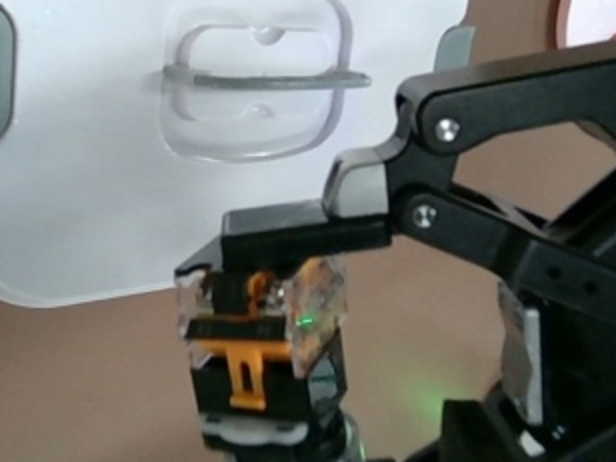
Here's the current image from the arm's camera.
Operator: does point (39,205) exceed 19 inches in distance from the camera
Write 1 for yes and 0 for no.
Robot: 0
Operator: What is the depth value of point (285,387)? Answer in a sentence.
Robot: It's roughly 8.7 inches from the lens.
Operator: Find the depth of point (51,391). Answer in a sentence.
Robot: It's roughly 22.8 inches from the lens.
